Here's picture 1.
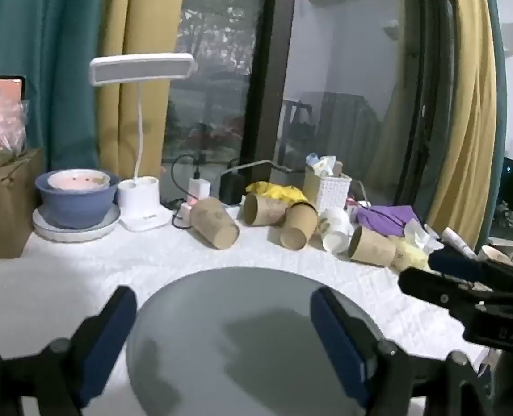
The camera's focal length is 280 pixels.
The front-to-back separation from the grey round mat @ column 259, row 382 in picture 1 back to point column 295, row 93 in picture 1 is 550 mm.
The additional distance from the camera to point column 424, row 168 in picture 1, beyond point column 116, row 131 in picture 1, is 699 mm.
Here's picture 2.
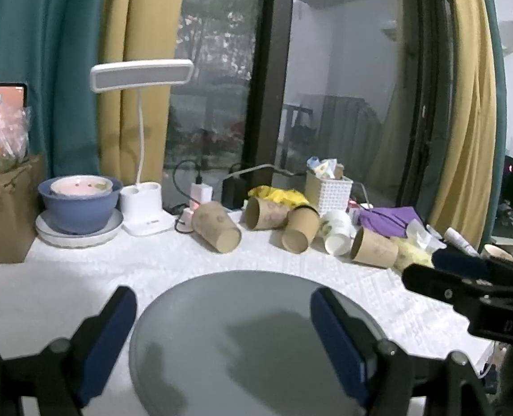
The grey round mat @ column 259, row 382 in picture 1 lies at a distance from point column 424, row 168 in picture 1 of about 1314 mm.
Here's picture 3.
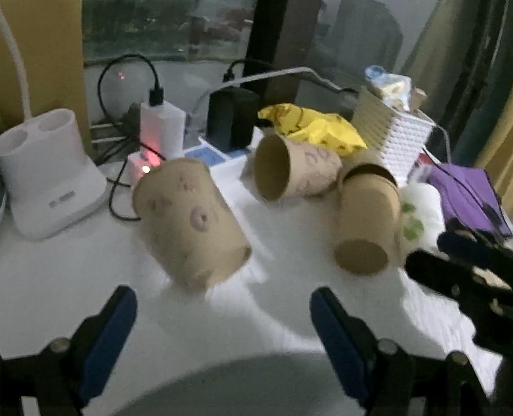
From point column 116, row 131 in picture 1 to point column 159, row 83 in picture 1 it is 128 mm.
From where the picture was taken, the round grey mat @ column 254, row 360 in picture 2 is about 259 mm away.
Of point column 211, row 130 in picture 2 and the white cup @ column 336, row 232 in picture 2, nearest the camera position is the white cup @ column 336, row 232 in picture 2.
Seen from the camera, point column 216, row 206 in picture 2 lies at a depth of 510 mm.
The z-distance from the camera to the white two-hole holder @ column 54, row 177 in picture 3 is 207 mm.
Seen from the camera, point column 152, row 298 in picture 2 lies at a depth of 325 mm.
